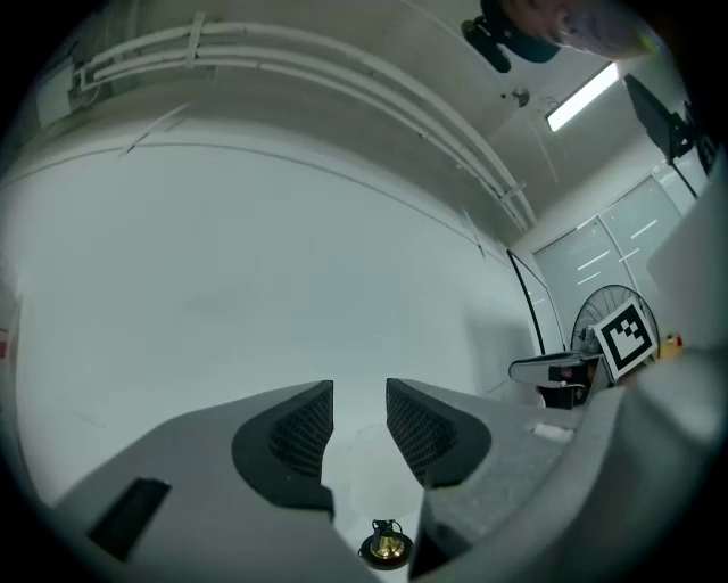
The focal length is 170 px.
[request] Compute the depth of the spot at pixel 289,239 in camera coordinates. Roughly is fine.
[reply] 53 cm, roughly.
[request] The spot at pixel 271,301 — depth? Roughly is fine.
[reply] I'd say 43 cm.
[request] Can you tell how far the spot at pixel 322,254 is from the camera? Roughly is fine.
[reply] The depth is 57 cm.
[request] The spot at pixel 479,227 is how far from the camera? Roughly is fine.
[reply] Around 177 cm.
